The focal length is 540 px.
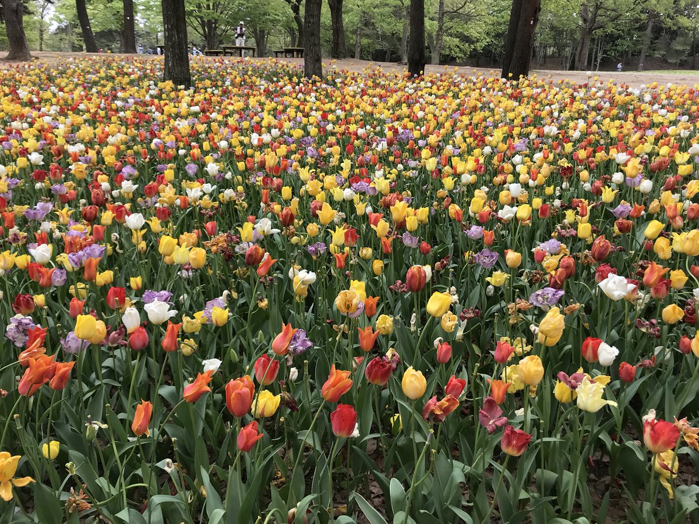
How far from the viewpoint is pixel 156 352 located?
2383mm

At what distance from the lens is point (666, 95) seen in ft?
27.8

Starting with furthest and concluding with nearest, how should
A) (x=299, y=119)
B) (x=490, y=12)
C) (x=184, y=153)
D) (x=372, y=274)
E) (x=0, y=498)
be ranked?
1. (x=490, y=12)
2. (x=299, y=119)
3. (x=184, y=153)
4. (x=372, y=274)
5. (x=0, y=498)

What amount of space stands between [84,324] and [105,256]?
61.5 inches

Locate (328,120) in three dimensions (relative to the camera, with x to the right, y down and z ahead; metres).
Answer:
(-0.29, -1.90, 7.19)

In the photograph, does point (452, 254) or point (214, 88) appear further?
point (214, 88)

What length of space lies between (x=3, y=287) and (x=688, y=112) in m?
8.97

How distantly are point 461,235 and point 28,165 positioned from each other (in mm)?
4272

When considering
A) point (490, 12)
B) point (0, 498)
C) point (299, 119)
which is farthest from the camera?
point (490, 12)

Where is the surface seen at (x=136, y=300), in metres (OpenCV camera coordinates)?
(-0.99, 0.18, 2.49)

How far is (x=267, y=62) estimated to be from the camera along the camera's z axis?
61.1ft

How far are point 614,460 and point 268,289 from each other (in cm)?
163

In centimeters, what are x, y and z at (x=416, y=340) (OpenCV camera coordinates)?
(29, 34, 234)

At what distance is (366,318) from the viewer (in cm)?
241

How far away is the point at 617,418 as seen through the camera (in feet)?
5.71

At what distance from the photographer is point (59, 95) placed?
8859mm

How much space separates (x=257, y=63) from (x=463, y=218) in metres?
15.1

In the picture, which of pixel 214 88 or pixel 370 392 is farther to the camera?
pixel 214 88

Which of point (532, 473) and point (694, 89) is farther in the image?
point (694, 89)

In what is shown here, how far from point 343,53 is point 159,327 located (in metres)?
22.2

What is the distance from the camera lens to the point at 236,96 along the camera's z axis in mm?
9281

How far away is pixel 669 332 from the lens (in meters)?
2.42

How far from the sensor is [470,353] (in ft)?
7.46
